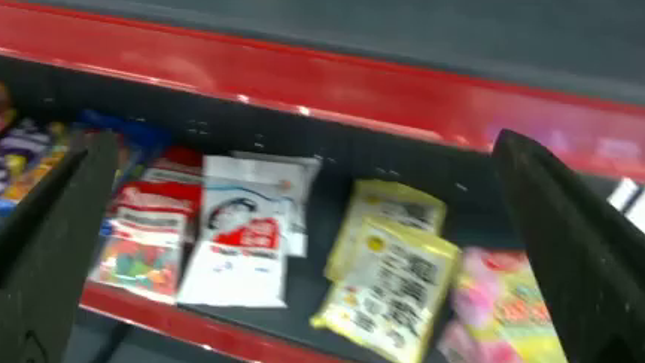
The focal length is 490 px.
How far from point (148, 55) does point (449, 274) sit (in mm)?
509

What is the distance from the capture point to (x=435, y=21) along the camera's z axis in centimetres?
33.5

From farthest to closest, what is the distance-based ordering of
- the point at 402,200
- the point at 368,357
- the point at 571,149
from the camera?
the point at 402,200
the point at 368,357
the point at 571,149

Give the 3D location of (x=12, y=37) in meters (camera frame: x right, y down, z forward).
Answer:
(-0.224, -0.104, 0.331)

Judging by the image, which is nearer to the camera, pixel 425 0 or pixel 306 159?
pixel 425 0

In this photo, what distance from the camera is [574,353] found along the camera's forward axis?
10.1 cm

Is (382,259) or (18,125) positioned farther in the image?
(18,125)

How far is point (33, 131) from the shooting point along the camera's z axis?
2.699 ft

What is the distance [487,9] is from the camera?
0.353 m

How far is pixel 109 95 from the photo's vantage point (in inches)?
31.64

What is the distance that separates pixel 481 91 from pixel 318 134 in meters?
0.493

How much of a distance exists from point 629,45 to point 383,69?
0.522 feet

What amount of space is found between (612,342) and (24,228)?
10.3 cm

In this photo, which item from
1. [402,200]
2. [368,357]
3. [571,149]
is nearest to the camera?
[571,149]

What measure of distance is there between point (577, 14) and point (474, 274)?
0.262m

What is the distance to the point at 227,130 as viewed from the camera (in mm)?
803

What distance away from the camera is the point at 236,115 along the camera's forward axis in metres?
0.776

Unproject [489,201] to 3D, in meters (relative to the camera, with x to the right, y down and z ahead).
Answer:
(0.253, 0.031, 0.791)

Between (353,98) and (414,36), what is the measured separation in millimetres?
61

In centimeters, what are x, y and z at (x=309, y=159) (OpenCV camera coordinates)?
(-2.2, -3.4, 79.2)

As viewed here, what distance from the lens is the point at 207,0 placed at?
33.4 cm

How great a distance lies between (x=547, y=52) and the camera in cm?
31.4
